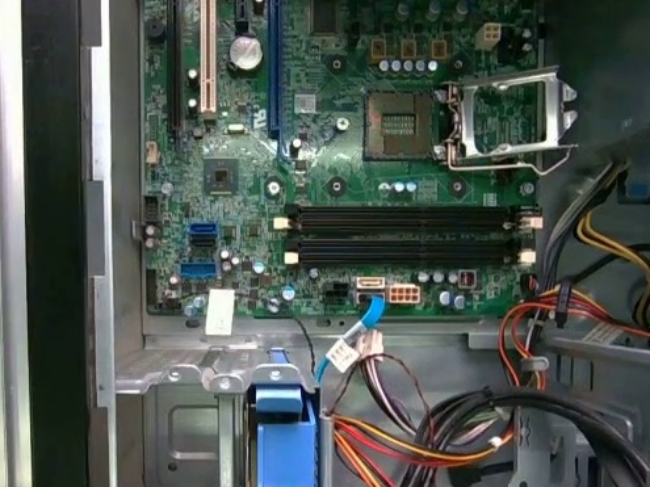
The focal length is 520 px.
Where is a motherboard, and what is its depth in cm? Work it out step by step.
Position in the image: (332, 167)
Opposite edges: (143, 156), (524, 156)
Apparent span = 524 - 143 = 381 px
Actual span ~ 22.8 cm
Depth = focal length * actual span / apparent span = 520 * 22.8 / 381 = 31.1 cm
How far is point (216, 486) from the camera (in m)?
0.34
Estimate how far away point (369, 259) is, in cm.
31.6
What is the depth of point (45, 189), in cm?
16.6
